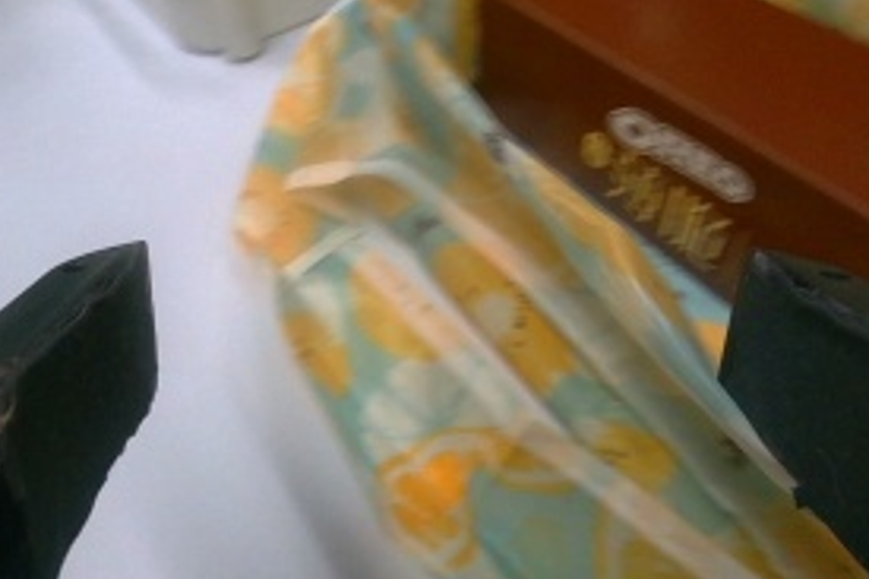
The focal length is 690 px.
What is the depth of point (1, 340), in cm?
7.0
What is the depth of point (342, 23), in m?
0.239
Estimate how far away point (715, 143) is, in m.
0.161
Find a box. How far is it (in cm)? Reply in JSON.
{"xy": [753, 134], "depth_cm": 15.4}
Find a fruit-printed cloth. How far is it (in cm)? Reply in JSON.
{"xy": [497, 336], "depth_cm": 16.7}
